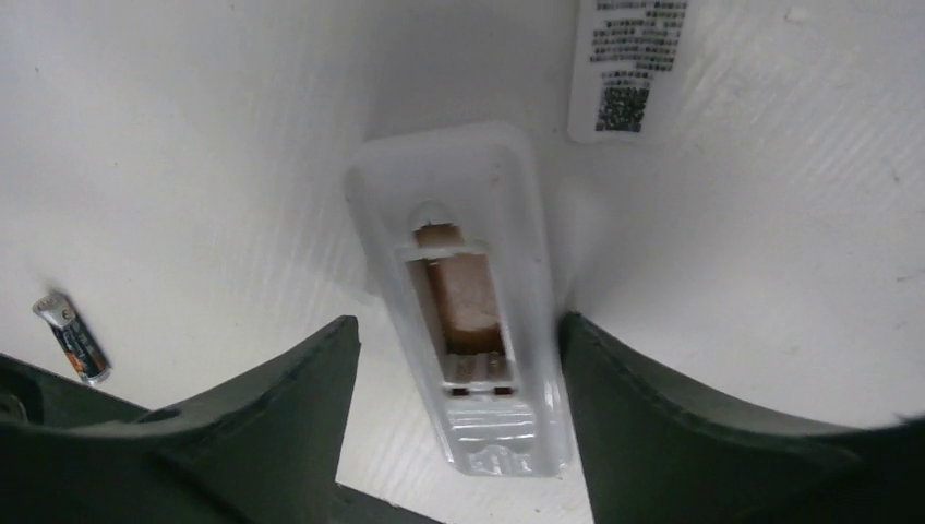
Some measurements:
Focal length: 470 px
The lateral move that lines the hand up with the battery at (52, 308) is 16.2 cm left.
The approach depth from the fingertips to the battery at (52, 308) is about 2.4 cm.
